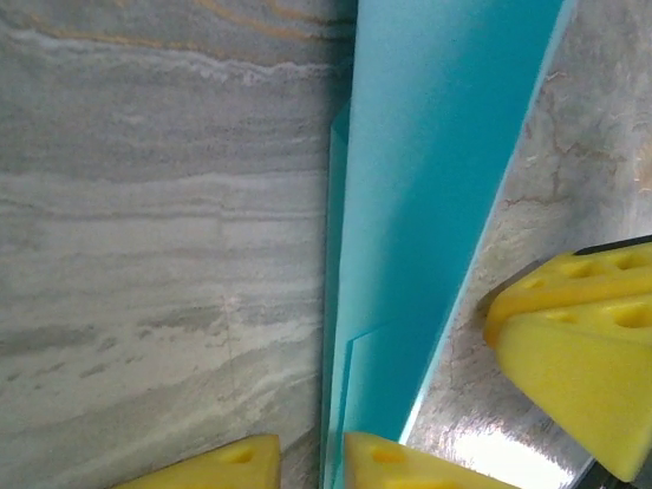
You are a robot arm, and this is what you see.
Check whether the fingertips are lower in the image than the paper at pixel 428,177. Yes.
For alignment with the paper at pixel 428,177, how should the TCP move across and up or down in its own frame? Right: 2.3 cm, up: 5.1 cm.
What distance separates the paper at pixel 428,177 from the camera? 9.2 cm.
